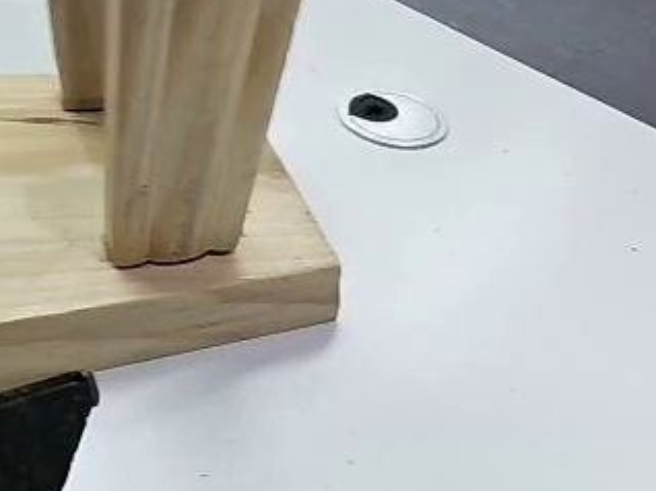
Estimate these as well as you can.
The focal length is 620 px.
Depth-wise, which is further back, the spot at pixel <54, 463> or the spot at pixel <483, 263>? The spot at pixel <483, 263>
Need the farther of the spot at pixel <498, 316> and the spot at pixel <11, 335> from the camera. The spot at pixel <498, 316>
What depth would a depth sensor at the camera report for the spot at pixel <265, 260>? Around 206 millimeters
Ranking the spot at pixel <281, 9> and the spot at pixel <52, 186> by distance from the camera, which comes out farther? The spot at pixel <52, 186>
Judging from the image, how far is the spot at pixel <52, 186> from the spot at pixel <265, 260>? Around 75 millimeters
